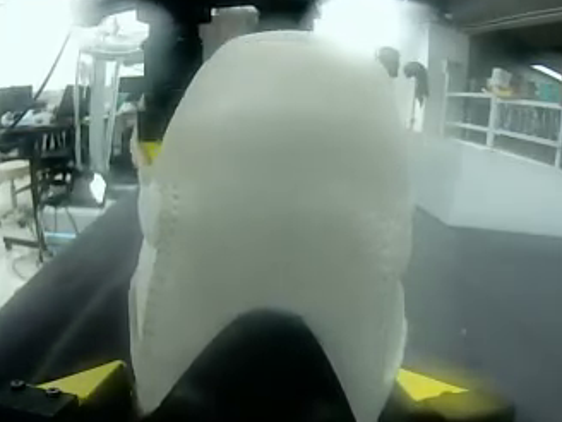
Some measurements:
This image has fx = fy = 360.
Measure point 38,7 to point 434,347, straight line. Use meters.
Approximately 5.370m
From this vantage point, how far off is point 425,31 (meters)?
Approximately 4.468m
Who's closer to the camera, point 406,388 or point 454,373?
Point 406,388
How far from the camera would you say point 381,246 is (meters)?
Approximately 0.074m
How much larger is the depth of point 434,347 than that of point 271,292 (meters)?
Approximately 0.098m
